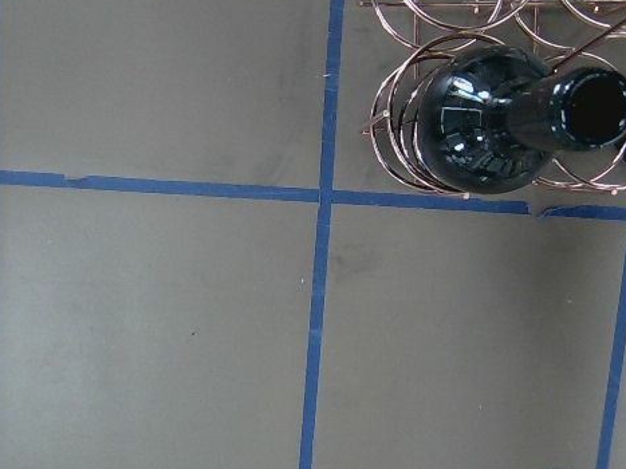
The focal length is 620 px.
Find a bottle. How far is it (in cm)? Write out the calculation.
Position in the image: (493, 118)
Edges: (509, 191), (536, 58)
Size in the image = sqrt((536 - 509)^2 + (191 - 58)^2) = 136 px
Real size ≈ 6.3 cm
Depth = focal length * real size / size in the image = 620 * 6.3 / 136 = 28.7 cm
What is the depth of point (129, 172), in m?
0.450
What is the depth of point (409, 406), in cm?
48.3
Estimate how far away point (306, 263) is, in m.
0.464
